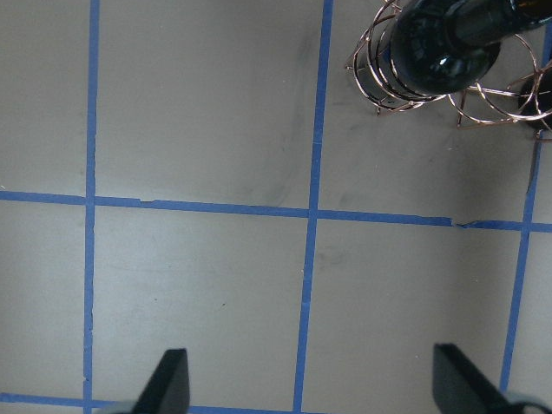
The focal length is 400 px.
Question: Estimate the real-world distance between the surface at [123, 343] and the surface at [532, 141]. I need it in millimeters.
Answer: about 507 mm

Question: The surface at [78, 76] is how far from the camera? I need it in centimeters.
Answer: about 42.6 cm

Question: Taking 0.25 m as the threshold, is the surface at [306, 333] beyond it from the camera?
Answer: yes

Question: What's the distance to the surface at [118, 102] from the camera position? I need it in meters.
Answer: about 0.429 m

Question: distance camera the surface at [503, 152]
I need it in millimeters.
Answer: about 431 mm

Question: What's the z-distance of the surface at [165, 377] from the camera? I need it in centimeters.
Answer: about 12.3 cm

